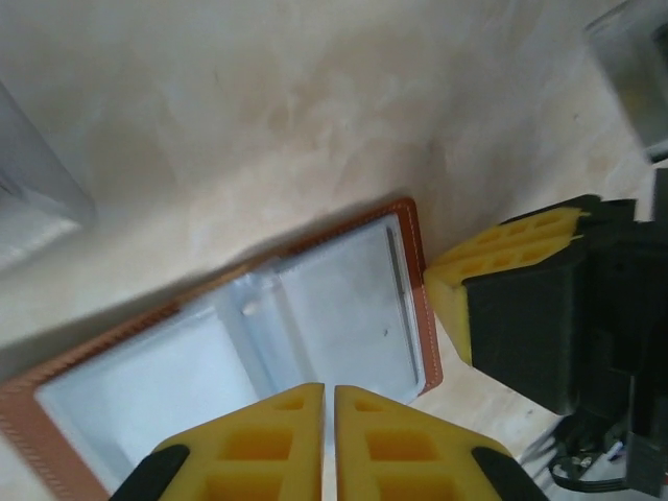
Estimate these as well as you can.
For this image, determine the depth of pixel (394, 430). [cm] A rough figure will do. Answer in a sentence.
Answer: Pixel (394, 430) appears at a camera distance of 7 cm.
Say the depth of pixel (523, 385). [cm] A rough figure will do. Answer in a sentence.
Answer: From the lens, pixel (523, 385) is about 14 cm away.
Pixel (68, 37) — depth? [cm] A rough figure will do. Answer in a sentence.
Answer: Pixel (68, 37) is at a depth of 11 cm.
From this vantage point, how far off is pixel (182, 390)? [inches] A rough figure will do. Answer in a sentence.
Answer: Pixel (182, 390) is at a depth of 6 in.
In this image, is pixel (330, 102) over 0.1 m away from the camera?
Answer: yep
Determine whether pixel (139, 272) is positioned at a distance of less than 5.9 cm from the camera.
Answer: nope
